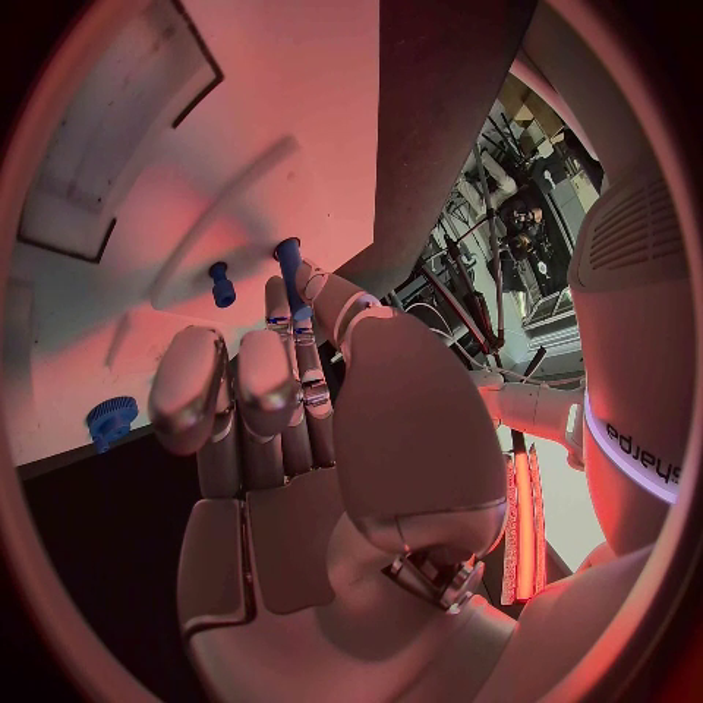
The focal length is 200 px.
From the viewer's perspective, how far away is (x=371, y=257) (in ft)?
0.898

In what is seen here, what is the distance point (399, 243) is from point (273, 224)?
0.244m

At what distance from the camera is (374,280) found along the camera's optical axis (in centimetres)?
39.1

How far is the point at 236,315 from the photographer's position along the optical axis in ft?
0.540

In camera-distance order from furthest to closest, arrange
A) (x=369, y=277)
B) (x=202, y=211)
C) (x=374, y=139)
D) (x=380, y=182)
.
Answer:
(x=369, y=277) > (x=380, y=182) > (x=374, y=139) > (x=202, y=211)

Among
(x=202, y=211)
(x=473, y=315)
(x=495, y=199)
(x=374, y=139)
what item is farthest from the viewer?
(x=495, y=199)

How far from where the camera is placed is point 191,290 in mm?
99

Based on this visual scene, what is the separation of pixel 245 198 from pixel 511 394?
53.0 centimetres

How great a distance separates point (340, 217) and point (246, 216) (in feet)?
0.272

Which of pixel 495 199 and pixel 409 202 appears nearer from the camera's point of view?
pixel 409 202

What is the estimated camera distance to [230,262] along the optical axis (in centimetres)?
10.6

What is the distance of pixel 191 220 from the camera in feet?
0.225

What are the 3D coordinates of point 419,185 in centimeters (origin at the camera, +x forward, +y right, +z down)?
(17.4, 7.8, -14.2)

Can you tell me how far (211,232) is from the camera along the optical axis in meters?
0.080

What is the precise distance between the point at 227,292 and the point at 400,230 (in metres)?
0.239

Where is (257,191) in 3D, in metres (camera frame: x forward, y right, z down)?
(0.081, -0.045, -0.064)

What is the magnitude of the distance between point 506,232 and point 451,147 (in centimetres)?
249.5

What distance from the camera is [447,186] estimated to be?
0.669 feet

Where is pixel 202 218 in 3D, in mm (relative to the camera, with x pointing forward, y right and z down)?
(72, -69, -51)

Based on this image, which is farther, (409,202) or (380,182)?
(409,202)

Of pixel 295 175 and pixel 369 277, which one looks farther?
pixel 369 277

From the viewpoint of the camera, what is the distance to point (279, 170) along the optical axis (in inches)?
3.12

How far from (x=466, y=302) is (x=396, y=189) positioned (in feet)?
2.170
